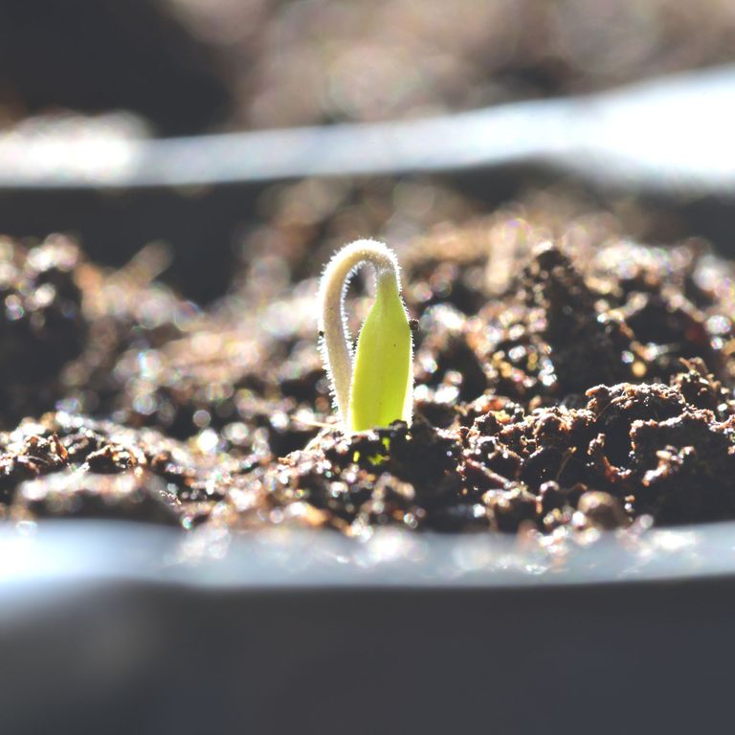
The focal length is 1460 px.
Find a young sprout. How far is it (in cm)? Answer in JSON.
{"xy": [376, 342], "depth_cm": 11.0}
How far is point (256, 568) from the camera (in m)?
0.079
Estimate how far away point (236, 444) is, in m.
0.137
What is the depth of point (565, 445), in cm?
11.0
